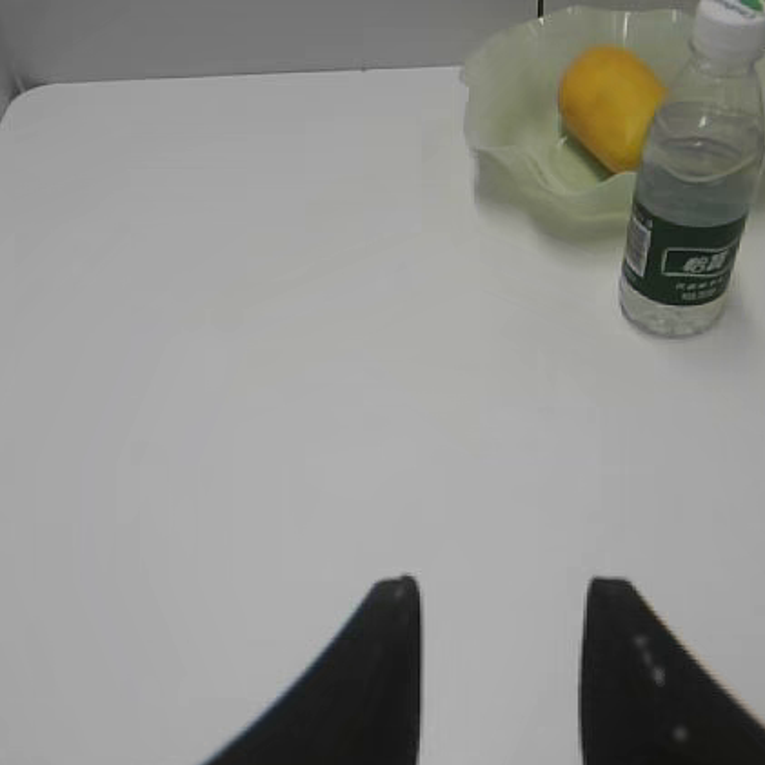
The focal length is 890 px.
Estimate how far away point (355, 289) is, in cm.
52.0
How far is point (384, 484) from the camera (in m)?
0.427
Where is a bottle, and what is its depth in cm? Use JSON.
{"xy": [704, 153], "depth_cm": 41.3}
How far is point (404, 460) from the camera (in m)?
0.436
